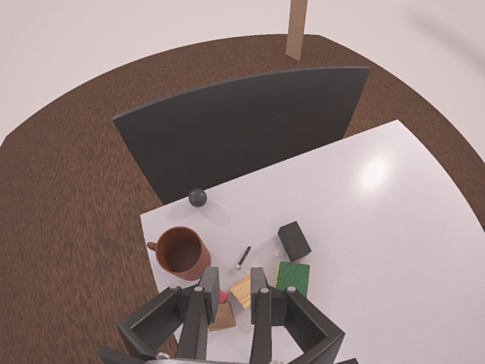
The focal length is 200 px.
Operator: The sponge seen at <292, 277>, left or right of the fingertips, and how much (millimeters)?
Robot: 97 millimeters to the right
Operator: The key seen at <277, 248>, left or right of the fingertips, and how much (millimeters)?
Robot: 75 millimeters to the right
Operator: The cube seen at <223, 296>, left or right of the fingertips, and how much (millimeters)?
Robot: 34 millimeters to the left
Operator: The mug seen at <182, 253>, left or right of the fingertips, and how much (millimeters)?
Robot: 128 millimeters to the left
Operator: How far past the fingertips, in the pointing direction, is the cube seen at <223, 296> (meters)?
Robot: 0.188 meters
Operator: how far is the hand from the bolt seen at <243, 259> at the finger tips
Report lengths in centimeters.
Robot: 26.4 centimeters
